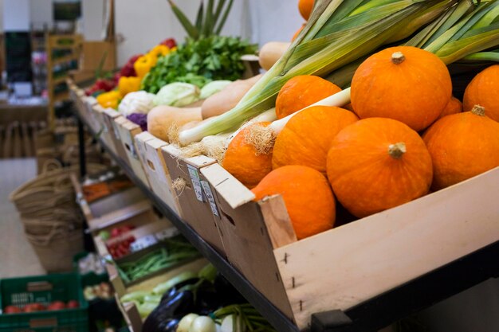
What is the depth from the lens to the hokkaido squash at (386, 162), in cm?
86.5
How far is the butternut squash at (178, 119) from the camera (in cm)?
191.2
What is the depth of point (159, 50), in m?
3.479
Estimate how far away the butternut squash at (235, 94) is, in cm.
175.2
